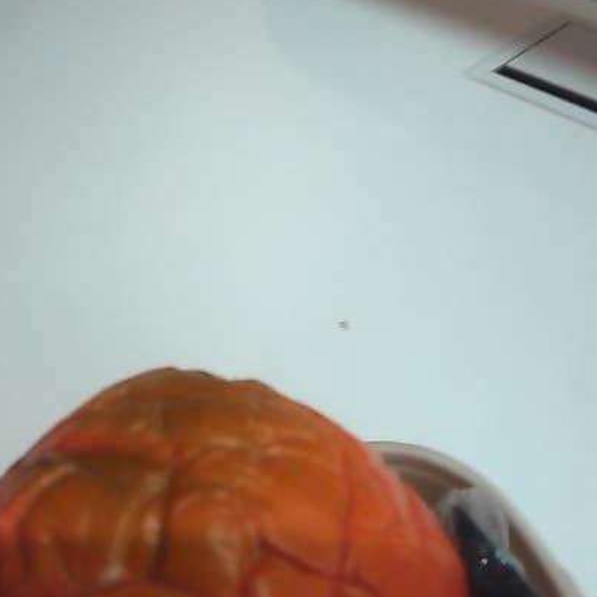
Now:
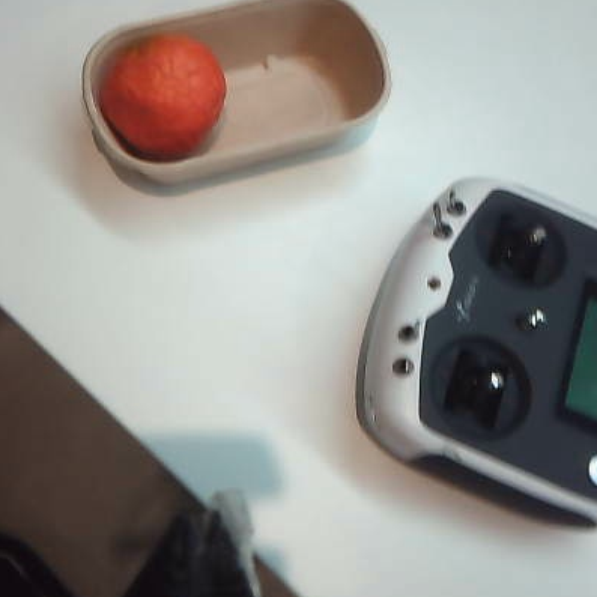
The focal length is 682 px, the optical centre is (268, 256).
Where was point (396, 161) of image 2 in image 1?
out of view
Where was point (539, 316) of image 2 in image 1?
out of view
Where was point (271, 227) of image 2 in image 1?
out of view
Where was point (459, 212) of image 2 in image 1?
out of view
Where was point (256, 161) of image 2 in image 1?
out of view
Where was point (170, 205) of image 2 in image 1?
out of view
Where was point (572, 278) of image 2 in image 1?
out of view
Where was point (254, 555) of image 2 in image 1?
out of view
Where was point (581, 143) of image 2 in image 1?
out of view
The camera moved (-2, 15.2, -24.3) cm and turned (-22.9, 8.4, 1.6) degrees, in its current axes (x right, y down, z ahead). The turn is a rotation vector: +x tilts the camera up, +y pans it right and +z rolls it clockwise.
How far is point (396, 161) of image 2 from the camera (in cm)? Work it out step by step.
In image 1: out of view, so can't triangulate
Depth ≈ 46.4 cm
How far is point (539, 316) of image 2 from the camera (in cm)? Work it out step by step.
In image 1: out of view, so can't triangulate
Depth ≈ 36.6 cm
